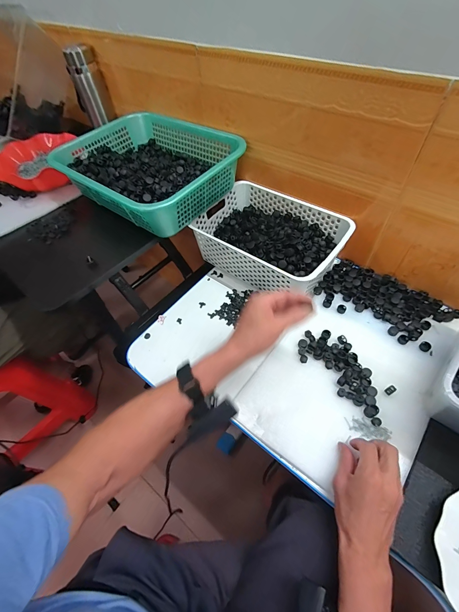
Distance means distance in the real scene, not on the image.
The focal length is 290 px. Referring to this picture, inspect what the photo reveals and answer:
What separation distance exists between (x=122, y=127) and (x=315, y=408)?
812 millimetres

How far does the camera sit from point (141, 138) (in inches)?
30.60

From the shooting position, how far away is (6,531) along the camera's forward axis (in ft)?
0.747

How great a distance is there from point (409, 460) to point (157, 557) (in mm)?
410

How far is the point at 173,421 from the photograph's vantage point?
37.9cm

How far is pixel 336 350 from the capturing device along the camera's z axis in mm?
519

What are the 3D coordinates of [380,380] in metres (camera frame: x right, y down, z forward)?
(0.256, 0.127, 0.485)

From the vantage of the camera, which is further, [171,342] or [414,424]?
[171,342]

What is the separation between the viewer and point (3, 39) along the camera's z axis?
3.496ft

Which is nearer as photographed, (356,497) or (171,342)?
(356,497)

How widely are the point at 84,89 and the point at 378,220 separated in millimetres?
822

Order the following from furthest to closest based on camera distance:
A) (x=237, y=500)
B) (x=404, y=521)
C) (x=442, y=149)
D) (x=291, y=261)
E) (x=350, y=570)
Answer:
(x=237, y=500)
(x=291, y=261)
(x=442, y=149)
(x=404, y=521)
(x=350, y=570)

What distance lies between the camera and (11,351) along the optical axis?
0.769m

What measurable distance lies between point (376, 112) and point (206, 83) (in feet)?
1.145

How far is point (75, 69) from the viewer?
0.728 m

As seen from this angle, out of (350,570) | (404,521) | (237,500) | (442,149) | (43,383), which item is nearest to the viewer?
(350,570)

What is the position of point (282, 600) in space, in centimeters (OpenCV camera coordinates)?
(6.6, 36.4, 35.2)

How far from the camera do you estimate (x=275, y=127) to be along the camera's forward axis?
575 millimetres

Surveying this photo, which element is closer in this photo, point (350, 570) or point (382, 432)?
point (350, 570)

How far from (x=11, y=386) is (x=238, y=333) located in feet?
2.820

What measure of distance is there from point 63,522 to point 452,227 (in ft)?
2.658

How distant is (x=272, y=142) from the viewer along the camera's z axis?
606 mm

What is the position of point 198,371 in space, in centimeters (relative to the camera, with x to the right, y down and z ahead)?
(-4.3, 9.0, 39.2)
